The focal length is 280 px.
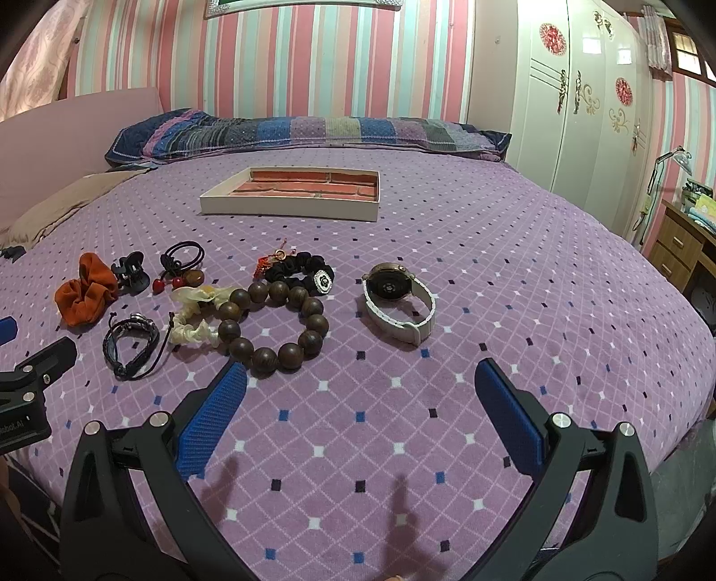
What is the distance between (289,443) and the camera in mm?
157

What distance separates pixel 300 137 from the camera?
1.123m

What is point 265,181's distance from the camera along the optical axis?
24.76 inches

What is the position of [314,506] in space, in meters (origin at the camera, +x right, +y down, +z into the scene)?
(-0.026, 0.134, 0.126)

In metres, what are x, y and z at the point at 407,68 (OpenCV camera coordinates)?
(0.337, -1.471, 1.438)

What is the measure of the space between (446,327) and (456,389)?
65 millimetres

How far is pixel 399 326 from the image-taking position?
21.5 centimetres

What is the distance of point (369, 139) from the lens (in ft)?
3.816

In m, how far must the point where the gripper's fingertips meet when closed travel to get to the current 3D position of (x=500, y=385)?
0.067

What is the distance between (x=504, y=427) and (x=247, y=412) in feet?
0.534

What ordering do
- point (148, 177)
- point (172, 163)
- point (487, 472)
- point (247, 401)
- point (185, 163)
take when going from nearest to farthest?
point (487, 472) < point (247, 401) < point (148, 177) < point (185, 163) < point (172, 163)

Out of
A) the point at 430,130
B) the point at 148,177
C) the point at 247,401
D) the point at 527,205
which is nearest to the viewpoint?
the point at 247,401

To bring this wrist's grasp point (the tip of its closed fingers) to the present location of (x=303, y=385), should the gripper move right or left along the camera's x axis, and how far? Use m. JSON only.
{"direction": "left", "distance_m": 0.041}

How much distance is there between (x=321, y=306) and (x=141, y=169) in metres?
1.296

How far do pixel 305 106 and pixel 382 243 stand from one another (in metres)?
1.704

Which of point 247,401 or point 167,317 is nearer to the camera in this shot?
point 247,401

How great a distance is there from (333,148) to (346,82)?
82.7cm

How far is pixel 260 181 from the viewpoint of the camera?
632mm

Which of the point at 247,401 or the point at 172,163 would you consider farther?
the point at 172,163

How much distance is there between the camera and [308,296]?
25.3 cm

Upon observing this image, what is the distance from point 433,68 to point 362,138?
39.53 inches

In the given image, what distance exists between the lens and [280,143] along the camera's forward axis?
43.82 inches

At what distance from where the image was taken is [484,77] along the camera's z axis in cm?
129.2

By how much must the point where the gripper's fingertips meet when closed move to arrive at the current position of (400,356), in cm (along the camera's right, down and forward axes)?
(3.3, 2.1, 8.6)

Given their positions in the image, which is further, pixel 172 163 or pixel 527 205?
pixel 172 163

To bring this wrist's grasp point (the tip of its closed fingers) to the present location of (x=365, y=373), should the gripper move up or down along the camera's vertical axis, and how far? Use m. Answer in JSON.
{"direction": "down", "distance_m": 0.031}

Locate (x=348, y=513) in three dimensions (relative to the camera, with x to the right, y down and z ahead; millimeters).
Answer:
(-5, 137, 124)
